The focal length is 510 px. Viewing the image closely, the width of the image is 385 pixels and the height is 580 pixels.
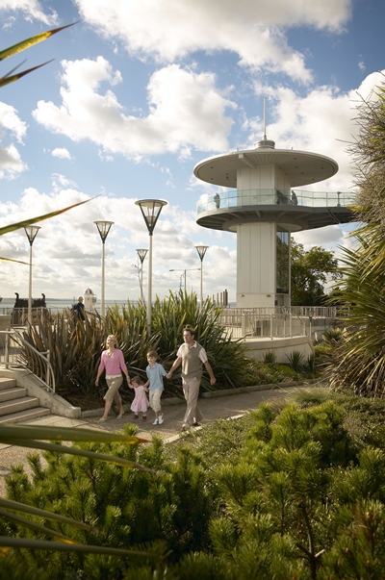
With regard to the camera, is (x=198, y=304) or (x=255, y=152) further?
(x=255, y=152)

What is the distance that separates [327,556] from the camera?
206cm

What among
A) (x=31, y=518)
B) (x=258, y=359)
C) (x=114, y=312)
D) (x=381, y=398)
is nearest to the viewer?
(x=31, y=518)

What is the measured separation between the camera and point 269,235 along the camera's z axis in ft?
117

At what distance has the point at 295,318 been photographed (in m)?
26.0

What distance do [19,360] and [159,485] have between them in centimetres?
1028

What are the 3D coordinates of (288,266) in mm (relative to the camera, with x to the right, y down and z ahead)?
(7211, -1739, 38500)

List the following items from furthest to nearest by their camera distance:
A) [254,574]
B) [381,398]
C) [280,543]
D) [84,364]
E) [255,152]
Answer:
[255,152], [84,364], [381,398], [280,543], [254,574]

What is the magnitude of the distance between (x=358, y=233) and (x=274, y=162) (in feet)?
90.0

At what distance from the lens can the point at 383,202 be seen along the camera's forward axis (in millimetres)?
8258

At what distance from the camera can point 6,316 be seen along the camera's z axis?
18547mm

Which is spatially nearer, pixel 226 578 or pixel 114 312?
pixel 226 578

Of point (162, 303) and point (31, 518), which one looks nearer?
point (31, 518)

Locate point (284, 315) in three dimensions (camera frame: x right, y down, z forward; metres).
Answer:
(4.06, 1.10, 22.56)

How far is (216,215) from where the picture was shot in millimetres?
35781

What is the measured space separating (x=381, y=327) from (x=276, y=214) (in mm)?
26384

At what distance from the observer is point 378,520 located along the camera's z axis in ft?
7.02

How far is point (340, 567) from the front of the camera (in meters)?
2.01

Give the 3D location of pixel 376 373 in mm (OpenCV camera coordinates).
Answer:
(3751, 1704, 10406)

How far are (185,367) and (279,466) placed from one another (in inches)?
274

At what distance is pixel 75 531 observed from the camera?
3.00 metres

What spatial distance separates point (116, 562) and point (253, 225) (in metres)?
35.0

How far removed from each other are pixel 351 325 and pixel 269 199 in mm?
24459
